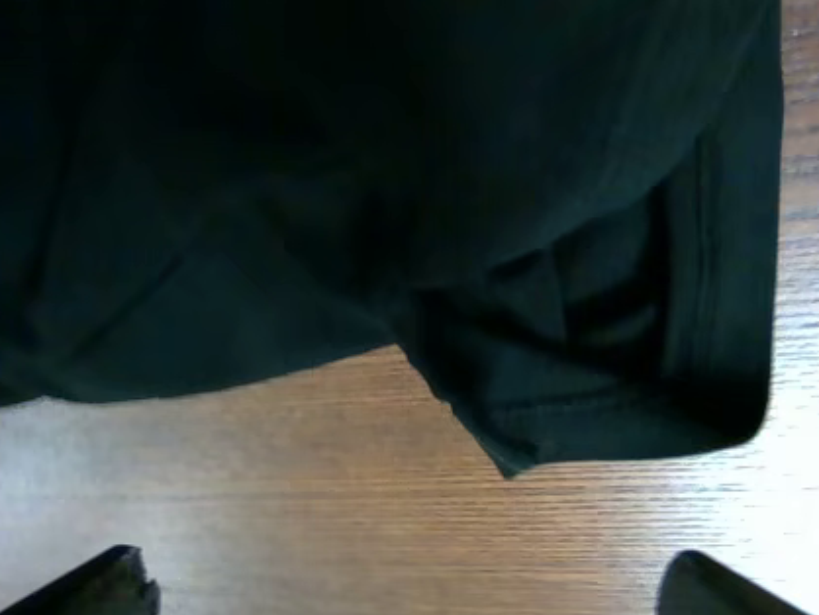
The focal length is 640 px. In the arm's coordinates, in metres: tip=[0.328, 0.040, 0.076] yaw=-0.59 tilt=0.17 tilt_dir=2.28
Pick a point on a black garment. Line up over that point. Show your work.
Black garment: at (145, 196)
Going straight down, the gripper lands at: (445, 404)
Offset right in the image ≈ -0.076 m
Offset up in the image ≈ 0.044 m
Image right, in the arm's axes = (cos(yaw), sin(yaw)) = (cos(-0.59), sin(-0.59)) = (0.831, -0.556)
Image up, in the arm's axes = (-sin(yaw), cos(yaw)) = (0.556, 0.831)
Move = offset right × image right + offset up × image up = -0.076 × (0.831, -0.556) + 0.044 × (0.556, 0.831) = (-0.039, 0.079) m
Goal = tip + move = (0.328, 0.040) + (-0.039, 0.079) = (0.289, 0.119) m
Length of the move = √((-0.039)² + 0.079²) = 0.088 m
Lined up to begin with (within 0.02 m)? 0.088 ≥ 0.02, so no
